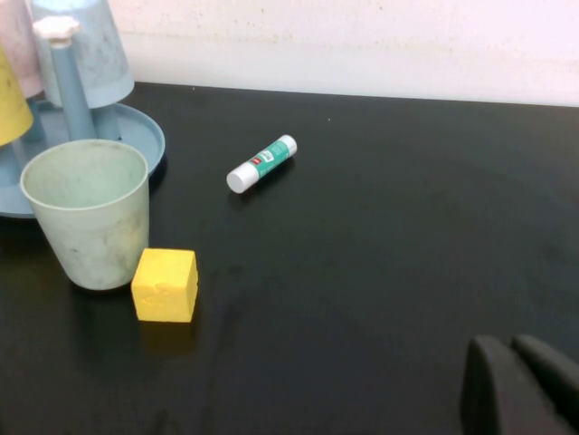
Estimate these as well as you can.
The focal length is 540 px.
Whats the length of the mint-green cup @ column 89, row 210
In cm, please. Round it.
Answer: It's about 11 centimeters long.
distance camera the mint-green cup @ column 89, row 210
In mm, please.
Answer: The camera is 339 millimeters from the mint-green cup @ column 89, row 210.
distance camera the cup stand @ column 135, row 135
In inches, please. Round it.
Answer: Its depth is about 21 inches.
